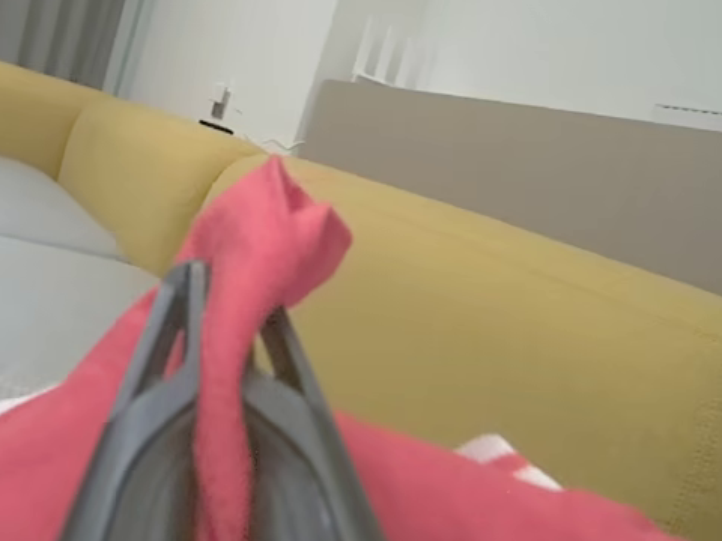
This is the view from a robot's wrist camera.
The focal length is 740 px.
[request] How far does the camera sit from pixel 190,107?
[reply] Roughly 2.45 meters.
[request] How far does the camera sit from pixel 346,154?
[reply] Roughly 1.72 meters.
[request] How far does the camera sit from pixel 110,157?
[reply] Roughly 2.02 meters.
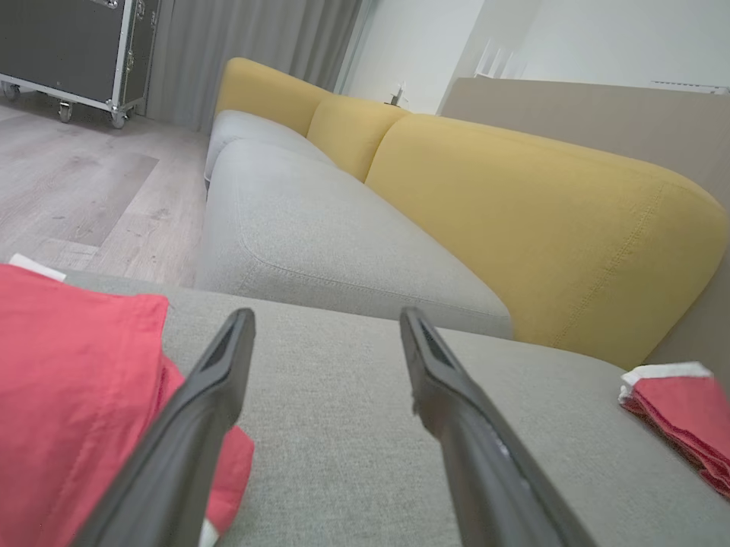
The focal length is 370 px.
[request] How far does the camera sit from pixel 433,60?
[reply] Roughly 1.92 meters.
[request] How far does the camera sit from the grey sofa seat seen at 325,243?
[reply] Roughly 0.60 meters.
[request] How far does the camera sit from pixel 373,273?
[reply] Roughly 0.60 meters.
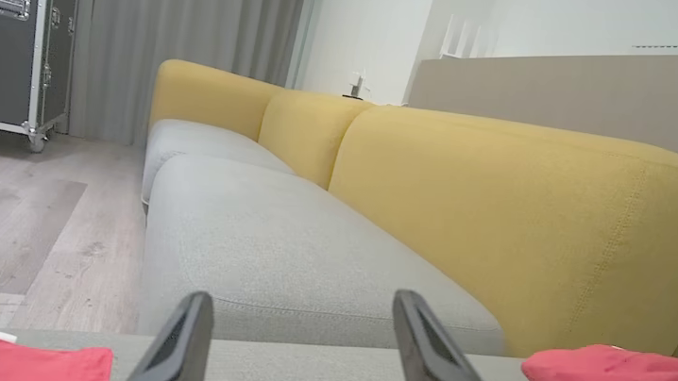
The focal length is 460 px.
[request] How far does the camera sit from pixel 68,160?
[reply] Roughly 2.39 meters.
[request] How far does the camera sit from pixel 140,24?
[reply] Roughly 3.21 meters.
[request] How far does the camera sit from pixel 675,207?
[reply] Roughly 0.74 meters.
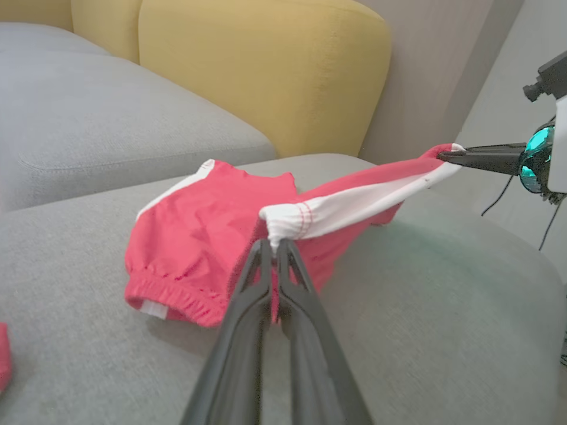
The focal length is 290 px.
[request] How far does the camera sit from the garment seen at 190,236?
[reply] Roughly 0.24 meters.
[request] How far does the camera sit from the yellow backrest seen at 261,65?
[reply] Roughly 0.80 meters.
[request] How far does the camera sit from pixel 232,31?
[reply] Roughly 0.86 meters.
